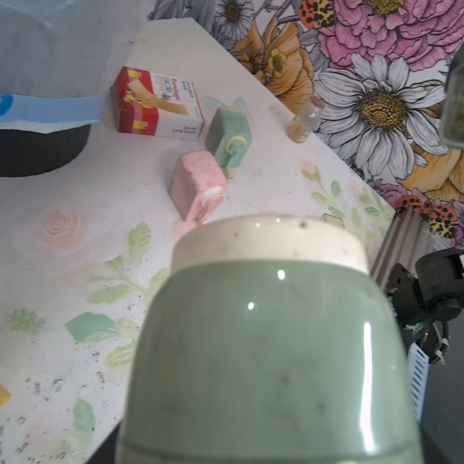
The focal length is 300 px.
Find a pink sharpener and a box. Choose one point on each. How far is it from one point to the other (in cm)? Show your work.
Pink sharpener: pixel (198, 188), depth ≈ 40.4 cm
Box: pixel (156, 108), depth ≈ 49.6 cm
Offset across the image ≈ 16.0 cm
Depth offset = 49.6 − 40.4 = 9.2 cm
Total distance = √(offset across the image² + depth offset²) = √(16.0² + 9.2²) = 18.5 cm
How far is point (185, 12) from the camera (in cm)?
78.6
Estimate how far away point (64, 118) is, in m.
0.339
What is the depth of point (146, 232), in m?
0.421
